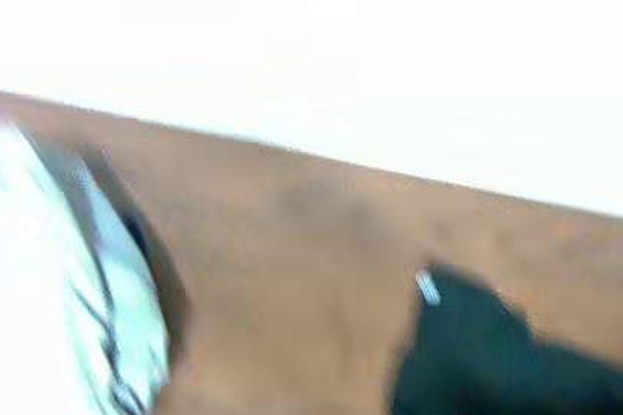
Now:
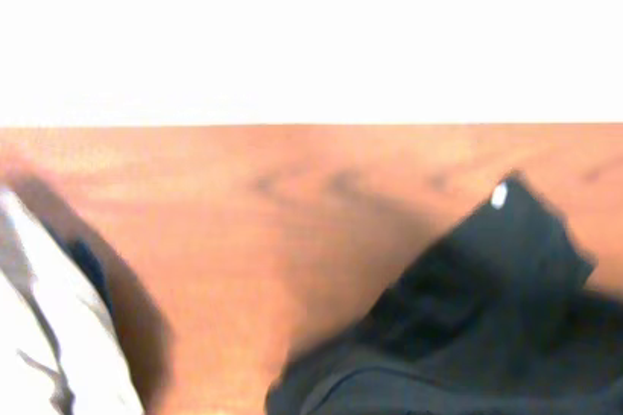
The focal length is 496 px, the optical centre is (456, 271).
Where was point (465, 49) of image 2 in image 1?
[487, 129]
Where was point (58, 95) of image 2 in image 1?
[134, 88]
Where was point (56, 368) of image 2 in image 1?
[107, 321]
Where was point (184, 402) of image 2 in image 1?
[196, 378]
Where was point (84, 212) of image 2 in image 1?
[132, 192]
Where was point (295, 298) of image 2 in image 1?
[302, 305]
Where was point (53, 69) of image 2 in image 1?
[140, 68]
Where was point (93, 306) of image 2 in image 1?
[143, 277]
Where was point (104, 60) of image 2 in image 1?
[186, 71]
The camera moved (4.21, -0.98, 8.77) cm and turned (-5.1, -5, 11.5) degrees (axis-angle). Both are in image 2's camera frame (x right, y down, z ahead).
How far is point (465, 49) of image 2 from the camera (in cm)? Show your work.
Same point in image 1: (487, 129)
Lens distortion: small
Corrected for the turn = (487, 129) rotated by (5.1, 5, -11.5) degrees = (497, 71)
Disparity in x = 497 - 465 = 32 px
Pixels from centre = 497 - 456 = 41 px
Depth = (focal length * move right - pixels from centre * move ahead) / disparity = (496 * 4.21 - 41 * 8.77) / 32 = (2088.16 - 359.57) / 32 = 1728.59 / 32 = 54.0 cm
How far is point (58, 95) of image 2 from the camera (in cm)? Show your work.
Same point in image 1: (134, 88)
Lens distortion: too large to triangulate
Depth by eye: about 50.9 cm
